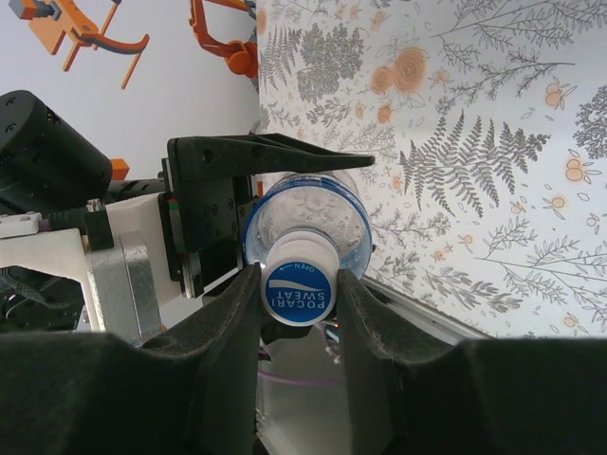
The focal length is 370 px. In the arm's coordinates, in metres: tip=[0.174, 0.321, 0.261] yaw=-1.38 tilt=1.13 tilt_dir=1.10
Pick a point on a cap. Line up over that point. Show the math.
Cap: pixel (299, 297)
Where the gripper would land: (593, 206)
Error right in the picture ≈ 0.012 m (measured parallel to the ground, though from here the point appears left of the landing spot)
Error up in the picture ≈ -0.003 m
Picture right, in the arm's axes = (cos(yaw), sin(yaw)) = (cos(-1.38), sin(-1.38)) = (0.190, -0.982)
Picture up, in the arm's axes = (-sin(yaw), cos(yaw)) = (0.982, 0.190)
Move = error right * picture right + error up * picture up = 0.012 * (0.190, -0.982) + (-0.003) * (0.982, 0.190) = (-0.001, -0.012) m
New position = tip + move = (0.174, 0.321) + (-0.001, -0.012) = (0.173, 0.309) m
Length of the move = sqrt((-0.001)^2 + (-0.012)^2) = 0.012 m
Lined up to begin with (within 0.02 m)? 0.012 < 0.02, so yes
